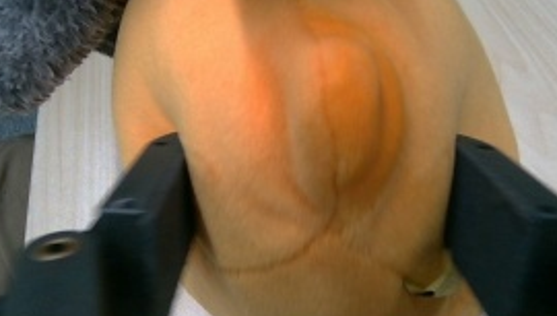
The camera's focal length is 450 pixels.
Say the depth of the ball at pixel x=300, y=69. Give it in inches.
2.9 inches

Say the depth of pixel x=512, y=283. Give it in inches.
2.8 inches

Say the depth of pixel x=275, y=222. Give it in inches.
3.1 inches

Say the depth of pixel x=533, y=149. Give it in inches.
8.4 inches

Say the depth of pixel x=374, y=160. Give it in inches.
3.0 inches

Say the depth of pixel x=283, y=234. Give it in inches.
3.1 inches

